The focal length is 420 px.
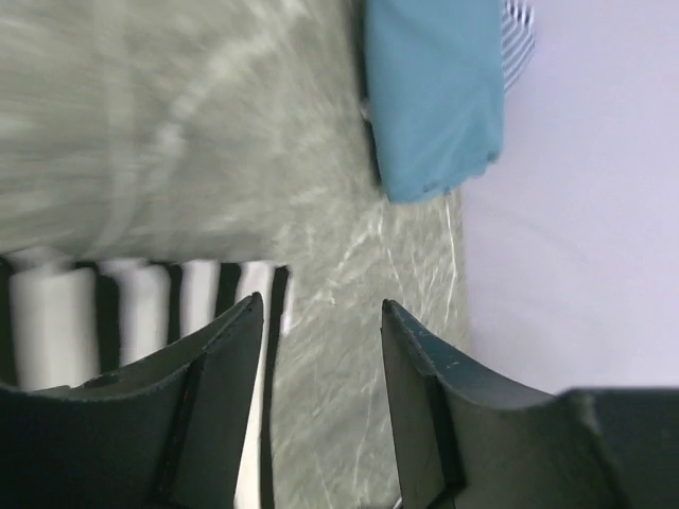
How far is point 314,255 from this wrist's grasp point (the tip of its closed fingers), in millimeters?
189

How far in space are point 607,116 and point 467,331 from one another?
317 millimetres

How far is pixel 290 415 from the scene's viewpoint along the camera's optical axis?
334 mm

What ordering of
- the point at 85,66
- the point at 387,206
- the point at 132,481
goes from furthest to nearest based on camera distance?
the point at 387,206
the point at 85,66
the point at 132,481

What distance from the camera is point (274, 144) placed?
11.55 inches

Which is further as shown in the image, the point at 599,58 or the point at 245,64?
the point at 599,58

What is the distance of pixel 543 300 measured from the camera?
20.94 inches

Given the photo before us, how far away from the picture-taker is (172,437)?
0.071 m

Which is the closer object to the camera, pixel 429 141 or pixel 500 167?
pixel 429 141

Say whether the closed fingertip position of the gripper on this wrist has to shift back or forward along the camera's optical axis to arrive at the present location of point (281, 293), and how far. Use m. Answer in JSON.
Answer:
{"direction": "forward", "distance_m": 0.132}

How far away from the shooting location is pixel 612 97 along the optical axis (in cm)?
41.8

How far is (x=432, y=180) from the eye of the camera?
377 mm

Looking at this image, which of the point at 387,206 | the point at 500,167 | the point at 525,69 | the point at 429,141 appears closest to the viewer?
the point at 429,141

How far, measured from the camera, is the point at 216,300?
0.237m

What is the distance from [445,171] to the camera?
1.268 feet

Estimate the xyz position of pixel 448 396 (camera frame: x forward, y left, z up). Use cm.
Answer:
(6.7, -1.8, -2.3)

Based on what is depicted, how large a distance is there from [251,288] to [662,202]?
423 mm

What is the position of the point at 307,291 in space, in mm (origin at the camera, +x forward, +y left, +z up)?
(333, 25, -27)

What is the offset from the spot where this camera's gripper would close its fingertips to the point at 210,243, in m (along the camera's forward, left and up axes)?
(0.114, 0.075, 0.026)

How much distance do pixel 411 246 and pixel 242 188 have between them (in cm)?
22.6

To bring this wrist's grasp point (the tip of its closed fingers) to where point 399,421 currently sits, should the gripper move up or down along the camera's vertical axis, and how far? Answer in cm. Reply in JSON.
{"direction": "down", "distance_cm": 2.5}

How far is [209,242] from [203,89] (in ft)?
0.303

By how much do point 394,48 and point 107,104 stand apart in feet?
0.678

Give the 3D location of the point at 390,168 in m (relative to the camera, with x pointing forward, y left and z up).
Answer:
(0.357, -0.045, 0.077)

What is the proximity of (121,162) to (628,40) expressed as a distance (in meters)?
0.462

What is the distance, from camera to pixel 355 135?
359mm

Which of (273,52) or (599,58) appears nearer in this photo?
(273,52)
